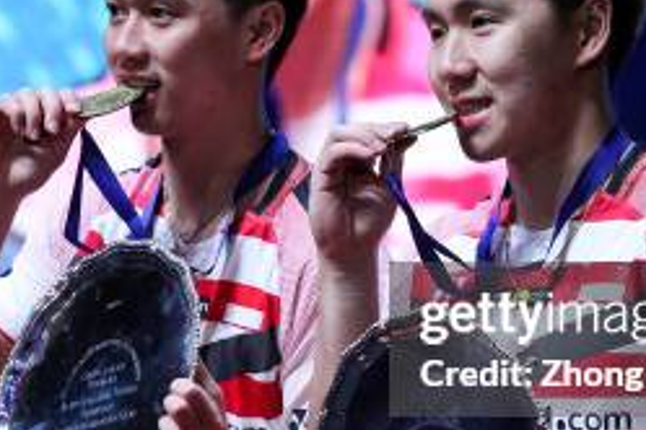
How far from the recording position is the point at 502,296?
4.76m

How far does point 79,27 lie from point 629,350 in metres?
3.97

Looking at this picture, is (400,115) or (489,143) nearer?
(489,143)

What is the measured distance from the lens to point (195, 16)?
17.6 ft

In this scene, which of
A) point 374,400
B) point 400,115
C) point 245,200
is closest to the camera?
point 374,400

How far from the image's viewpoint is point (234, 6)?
5425 millimetres

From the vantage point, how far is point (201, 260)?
5.37m

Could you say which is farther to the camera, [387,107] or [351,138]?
[387,107]

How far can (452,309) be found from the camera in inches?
180

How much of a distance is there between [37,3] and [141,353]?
3.70 meters

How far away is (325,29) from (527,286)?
3198 millimetres

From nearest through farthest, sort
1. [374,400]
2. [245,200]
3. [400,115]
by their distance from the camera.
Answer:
1. [374,400]
2. [245,200]
3. [400,115]

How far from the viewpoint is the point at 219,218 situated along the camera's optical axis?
5.45 metres

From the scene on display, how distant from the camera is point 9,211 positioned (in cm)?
524

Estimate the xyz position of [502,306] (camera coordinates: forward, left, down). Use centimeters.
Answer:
(473, -20, 10)

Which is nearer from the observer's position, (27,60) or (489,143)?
(489,143)

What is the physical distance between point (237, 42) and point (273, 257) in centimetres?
30

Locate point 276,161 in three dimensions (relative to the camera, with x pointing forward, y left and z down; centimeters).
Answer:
(549, 6, -7)

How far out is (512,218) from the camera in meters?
5.07

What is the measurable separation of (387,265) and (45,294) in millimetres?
439

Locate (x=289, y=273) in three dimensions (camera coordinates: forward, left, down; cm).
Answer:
(528, 4, 7)

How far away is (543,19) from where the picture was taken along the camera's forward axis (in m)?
4.86

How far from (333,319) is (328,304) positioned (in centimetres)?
3
